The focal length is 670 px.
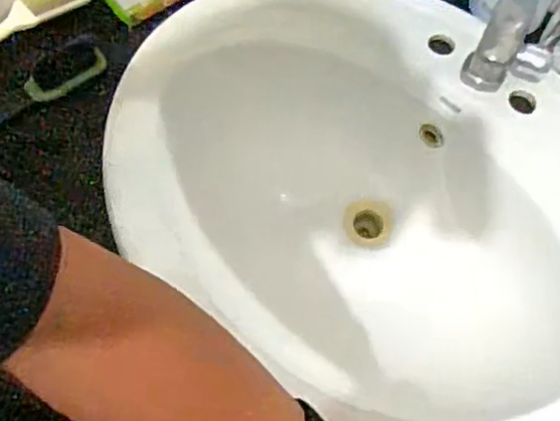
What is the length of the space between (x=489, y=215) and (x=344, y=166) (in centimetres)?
15.5

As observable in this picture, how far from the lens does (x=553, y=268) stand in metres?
0.630

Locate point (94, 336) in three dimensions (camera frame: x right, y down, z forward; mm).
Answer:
(-91, 61, 341)

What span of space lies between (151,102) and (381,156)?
0.245 m

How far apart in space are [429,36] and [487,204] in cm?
18.4

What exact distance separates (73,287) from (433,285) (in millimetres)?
443

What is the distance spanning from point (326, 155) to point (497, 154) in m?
0.174

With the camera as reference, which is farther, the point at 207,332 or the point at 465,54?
the point at 465,54

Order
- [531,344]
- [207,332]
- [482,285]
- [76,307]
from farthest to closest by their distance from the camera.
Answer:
[482,285], [531,344], [207,332], [76,307]

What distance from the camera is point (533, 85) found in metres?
0.653

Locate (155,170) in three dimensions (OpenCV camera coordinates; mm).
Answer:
(-121, -40, 650)

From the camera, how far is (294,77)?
2.244 ft

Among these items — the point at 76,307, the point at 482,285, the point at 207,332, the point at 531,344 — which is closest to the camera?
the point at 76,307

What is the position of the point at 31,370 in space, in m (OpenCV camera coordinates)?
(-0.118, 0.074, 0.329)

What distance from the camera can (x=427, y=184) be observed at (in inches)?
27.59

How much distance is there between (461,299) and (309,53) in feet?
0.949

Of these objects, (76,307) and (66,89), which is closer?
(76,307)

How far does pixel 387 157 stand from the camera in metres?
0.699

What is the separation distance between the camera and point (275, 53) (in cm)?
68.0

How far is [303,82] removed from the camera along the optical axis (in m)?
0.684

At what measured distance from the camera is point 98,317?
1.118 feet

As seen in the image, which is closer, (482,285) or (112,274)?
(112,274)

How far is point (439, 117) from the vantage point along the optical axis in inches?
26.49
